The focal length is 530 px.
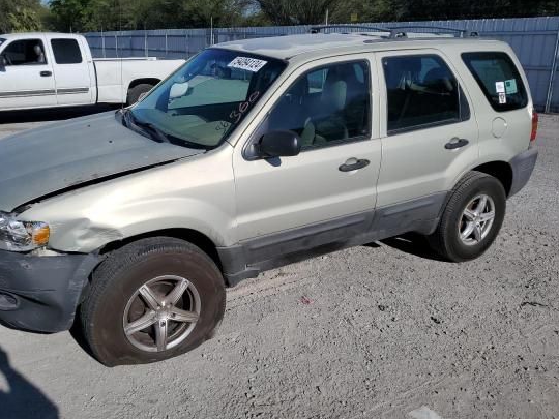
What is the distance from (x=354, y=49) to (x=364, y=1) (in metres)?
26.4

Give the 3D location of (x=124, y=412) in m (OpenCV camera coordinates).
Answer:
(-0.79, 1.04, 2.73)

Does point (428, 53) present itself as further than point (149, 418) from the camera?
Yes

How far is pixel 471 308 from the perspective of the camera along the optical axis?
382 cm

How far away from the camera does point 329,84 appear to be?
3.52 m

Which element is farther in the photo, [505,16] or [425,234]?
[505,16]

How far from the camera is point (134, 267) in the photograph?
9.32ft

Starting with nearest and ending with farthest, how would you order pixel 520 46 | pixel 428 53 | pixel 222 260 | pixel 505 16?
pixel 222 260, pixel 428 53, pixel 520 46, pixel 505 16

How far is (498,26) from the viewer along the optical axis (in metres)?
13.5

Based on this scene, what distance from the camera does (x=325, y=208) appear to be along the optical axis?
138 inches

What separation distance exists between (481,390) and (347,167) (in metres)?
1.52

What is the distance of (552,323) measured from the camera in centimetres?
367

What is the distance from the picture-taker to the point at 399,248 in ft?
15.7

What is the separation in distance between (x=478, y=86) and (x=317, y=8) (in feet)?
86.7

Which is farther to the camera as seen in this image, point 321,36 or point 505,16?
point 505,16

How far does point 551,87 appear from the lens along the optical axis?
12.7 metres

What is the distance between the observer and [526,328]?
3.60m

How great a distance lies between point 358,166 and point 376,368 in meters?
1.27

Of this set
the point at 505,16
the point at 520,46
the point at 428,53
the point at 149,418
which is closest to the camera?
the point at 149,418

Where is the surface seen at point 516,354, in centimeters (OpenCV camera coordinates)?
(144, 88, 332)

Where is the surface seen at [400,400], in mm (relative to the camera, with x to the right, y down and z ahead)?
(642, 1021, 2888)

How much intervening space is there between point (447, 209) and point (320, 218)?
49.3 inches

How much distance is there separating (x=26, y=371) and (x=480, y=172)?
11.8 ft
